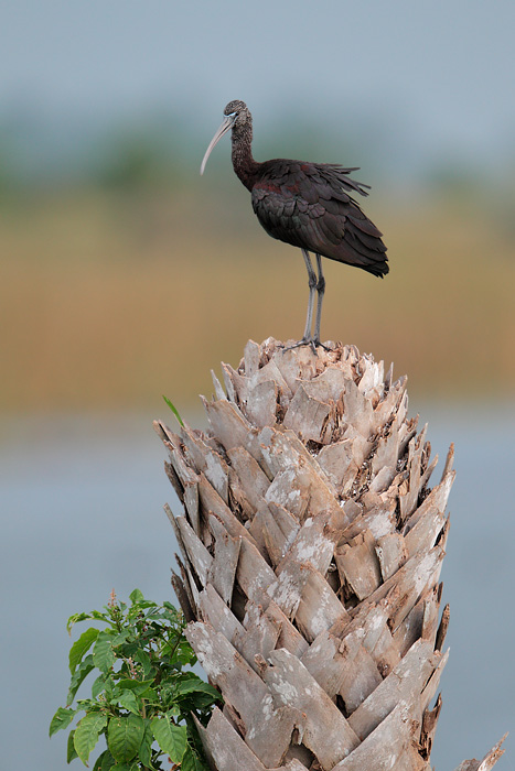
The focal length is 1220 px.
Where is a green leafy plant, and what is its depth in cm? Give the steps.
Location: (136, 688)
Endpoints: (131, 594), (145, 768)
Size in the image = √((145 - 131)² + (768 - 594)²) = 175 px
True size ≈ 27.1 cm
Depth = focal length × true size / size in the image = 1220 × 27.1 / 175 = 188.9 cm
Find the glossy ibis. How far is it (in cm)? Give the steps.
Location: (304, 209)
Endpoints: (225, 108), (382, 275)
Size in the image = √((382 - 225)² + (275 - 108)²) = 229 px
True size ≈ 41.0 cm
Depth = focal length × true size / size in the image = 1220 × 41.0 / 229 = 218.4 cm
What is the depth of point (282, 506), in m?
1.804
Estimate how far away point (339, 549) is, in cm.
179.5
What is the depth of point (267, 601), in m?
1.779
